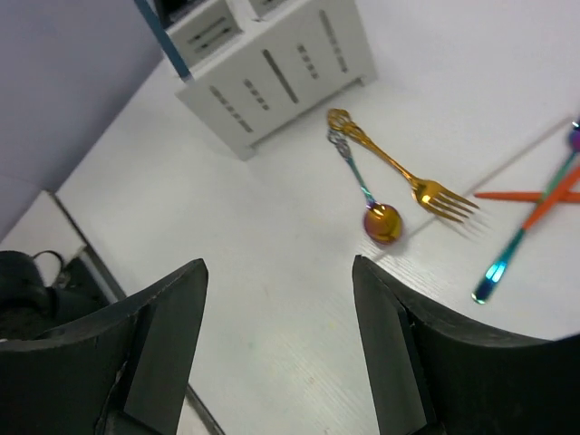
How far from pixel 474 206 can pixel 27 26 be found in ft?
2.01

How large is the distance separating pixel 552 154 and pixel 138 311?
0.35m

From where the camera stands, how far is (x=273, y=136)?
1.452 feet

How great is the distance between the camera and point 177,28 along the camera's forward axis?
38.0 cm

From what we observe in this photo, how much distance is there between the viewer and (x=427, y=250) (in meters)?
0.32

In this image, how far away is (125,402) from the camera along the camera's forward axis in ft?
0.25

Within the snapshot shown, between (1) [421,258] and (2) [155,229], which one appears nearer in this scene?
(1) [421,258]

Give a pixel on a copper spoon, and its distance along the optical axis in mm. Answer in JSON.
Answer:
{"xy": [381, 223], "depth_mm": 323}

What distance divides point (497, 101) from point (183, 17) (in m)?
0.34

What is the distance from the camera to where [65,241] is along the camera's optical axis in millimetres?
532

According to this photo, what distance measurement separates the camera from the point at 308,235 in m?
0.37

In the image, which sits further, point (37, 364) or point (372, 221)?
point (372, 221)

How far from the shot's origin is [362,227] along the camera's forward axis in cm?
35.0

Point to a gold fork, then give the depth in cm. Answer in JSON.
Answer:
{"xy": [400, 173], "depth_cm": 35.5}

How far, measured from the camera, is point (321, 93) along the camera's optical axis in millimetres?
400

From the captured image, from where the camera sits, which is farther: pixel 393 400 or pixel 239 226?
pixel 239 226

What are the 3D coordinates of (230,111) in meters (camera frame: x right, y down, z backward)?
(-0.065, -0.114, -0.377)

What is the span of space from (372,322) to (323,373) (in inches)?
8.96

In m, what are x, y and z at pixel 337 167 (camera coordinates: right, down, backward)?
(0.050, -0.057, -0.388)
